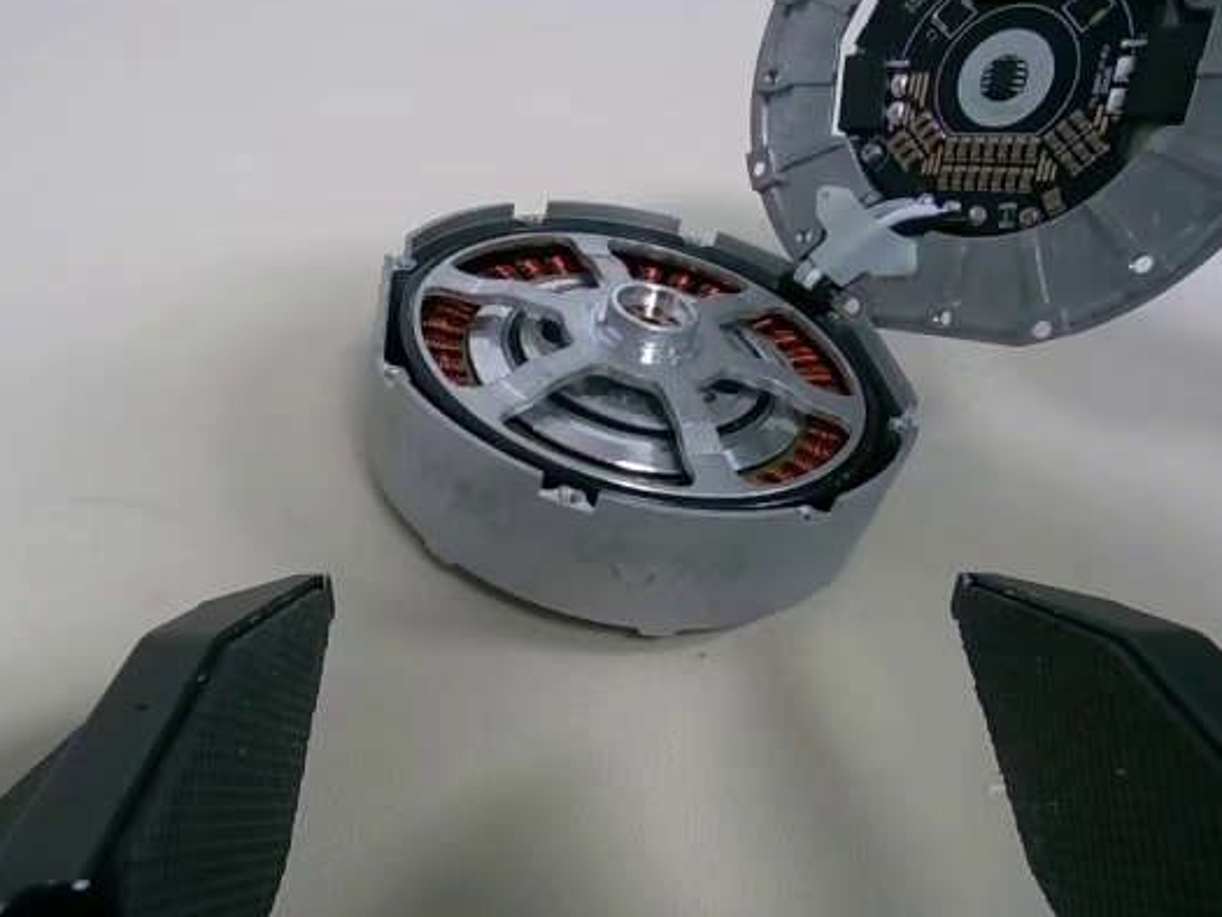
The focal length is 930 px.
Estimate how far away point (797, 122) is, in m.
0.173
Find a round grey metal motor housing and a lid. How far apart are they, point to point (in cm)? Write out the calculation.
Round grey metal motor housing: pixel (629, 427), depth ~ 14.6 cm
Lid: pixel (1099, 119), depth ~ 14.1 cm
Offset across the image ~ 8.7 cm
Depth offset = 14.6 - 14.1 = 0.5 cm
Total distance = sqrt(offset across the image**2 + depth offset**2) = sqrt(8.7**2 + 0.5**2) = 8.7 cm
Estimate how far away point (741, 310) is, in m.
0.173
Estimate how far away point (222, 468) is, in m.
0.155
